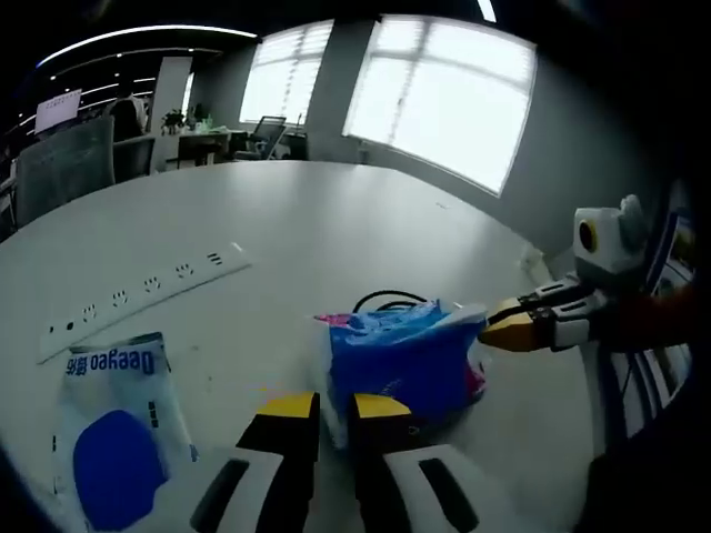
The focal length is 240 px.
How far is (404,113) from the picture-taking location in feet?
5.913

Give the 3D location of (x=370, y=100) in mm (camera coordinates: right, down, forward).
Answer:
(275, -1942, 1959)

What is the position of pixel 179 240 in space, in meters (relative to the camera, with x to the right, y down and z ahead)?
(-0.233, -0.060, 0.271)

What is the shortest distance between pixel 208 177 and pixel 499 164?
77.01 inches

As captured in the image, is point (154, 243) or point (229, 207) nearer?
point (154, 243)

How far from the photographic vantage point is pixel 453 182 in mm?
1742

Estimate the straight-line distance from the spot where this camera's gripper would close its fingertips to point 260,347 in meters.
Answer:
0.089

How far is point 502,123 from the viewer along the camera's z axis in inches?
48.72

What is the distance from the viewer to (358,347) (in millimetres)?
116

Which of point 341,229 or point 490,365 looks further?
point 341,229

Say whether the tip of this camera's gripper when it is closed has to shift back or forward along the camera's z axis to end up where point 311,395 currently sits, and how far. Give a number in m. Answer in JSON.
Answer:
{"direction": "back", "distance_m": 0.022}

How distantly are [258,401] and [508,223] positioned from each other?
1.998 metres

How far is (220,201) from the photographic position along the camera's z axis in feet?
1.280

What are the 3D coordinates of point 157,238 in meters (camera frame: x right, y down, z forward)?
(-0.278, -0.066, 0.265)

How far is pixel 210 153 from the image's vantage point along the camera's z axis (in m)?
2.095

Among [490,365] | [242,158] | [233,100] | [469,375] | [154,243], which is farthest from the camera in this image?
[233,100]

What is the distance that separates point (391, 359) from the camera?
0.120m

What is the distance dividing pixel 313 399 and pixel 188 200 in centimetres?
46.4

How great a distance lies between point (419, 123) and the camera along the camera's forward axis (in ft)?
5.768

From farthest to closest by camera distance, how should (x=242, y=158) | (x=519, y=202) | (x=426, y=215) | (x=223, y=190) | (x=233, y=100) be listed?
(x=233, y=100), (x=242, y=158), (x=519, y=202), (x=426, y=215), (x=223, y=190)

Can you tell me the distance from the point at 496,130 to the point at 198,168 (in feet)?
6.629

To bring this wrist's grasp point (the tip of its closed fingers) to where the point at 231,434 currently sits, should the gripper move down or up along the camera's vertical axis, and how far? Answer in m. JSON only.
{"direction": "down", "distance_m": 0.051}

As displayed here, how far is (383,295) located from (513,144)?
6.398 ft

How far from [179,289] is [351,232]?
0.267 meters

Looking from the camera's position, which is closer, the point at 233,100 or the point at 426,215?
the point at 426,215

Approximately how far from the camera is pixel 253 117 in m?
3.114

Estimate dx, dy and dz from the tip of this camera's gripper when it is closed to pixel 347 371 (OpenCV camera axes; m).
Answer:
(0.004, -0.006, -0.011)
